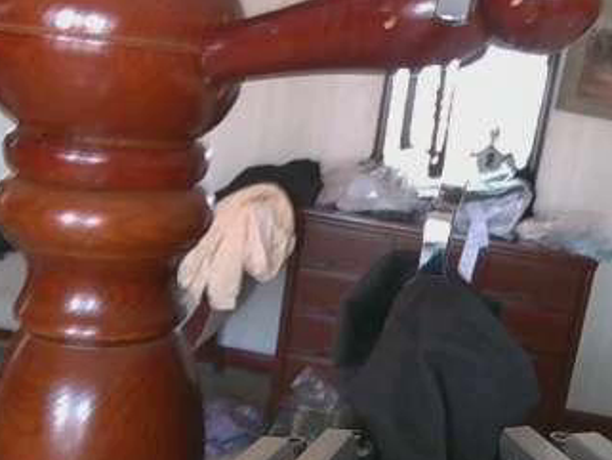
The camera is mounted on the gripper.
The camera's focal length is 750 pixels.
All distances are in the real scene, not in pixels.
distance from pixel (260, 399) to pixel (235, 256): 3.0 feet
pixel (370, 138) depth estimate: 10.8 feet
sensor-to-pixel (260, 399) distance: 10.8 feet
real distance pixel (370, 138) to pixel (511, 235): 2.6 feet
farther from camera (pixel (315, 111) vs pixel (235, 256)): pixel (315, 111)
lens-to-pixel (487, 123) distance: 10.4 feet
